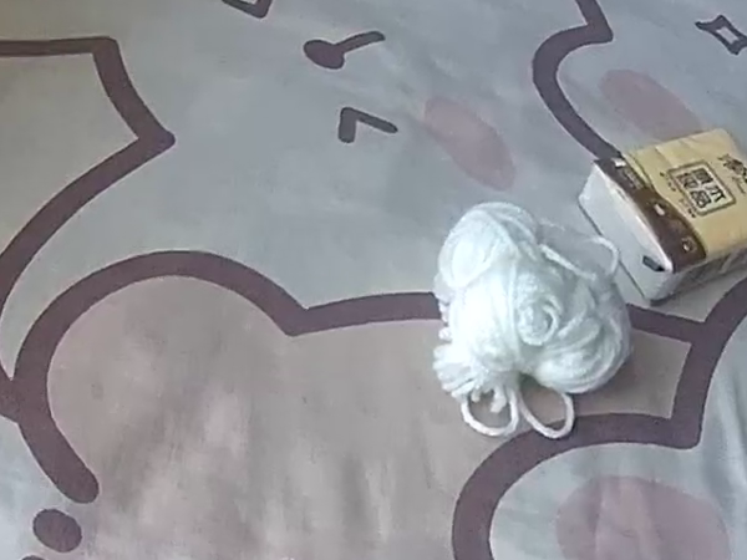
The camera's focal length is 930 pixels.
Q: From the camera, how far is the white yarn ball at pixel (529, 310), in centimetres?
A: 27.7 centimetres
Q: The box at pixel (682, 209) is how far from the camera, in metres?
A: 0.335 metres
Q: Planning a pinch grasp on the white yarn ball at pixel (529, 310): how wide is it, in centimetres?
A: 6.1 centimetres
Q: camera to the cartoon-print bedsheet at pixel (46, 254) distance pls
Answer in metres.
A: 0.314 metres
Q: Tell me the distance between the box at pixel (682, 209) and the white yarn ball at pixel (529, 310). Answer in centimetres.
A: 10.0 centimetres
